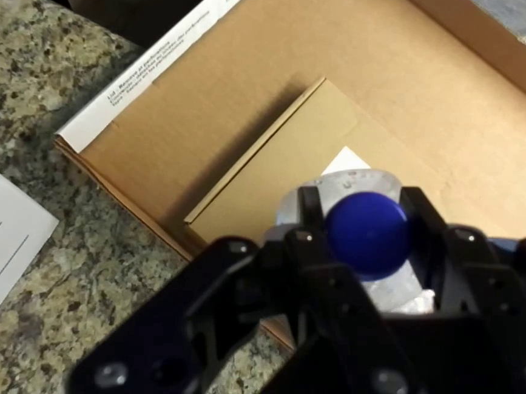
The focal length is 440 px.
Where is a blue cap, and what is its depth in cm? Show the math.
Location: (367, 226)
Edges: (367, 192), (367, 280)
Span in the image = 280 − 192 = 88 px
Actual span ≈ 3.1 cm
Depth = focal length × actual span / span in the image = 440 × 3.1 / 88 = 15.5 cm
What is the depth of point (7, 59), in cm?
34.9
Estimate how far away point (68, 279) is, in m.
0.315
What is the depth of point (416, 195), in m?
0.162
